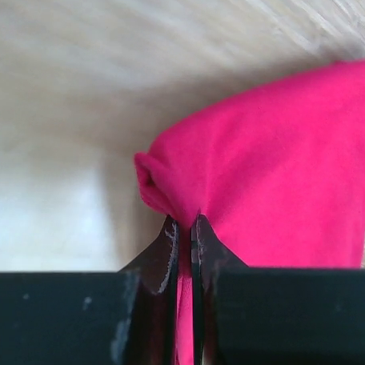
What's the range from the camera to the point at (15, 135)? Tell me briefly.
Looks like 14.5 cm.

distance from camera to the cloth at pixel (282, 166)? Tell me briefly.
21.6 cm or so.

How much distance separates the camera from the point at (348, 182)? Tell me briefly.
About 26.3 cm from the camera.

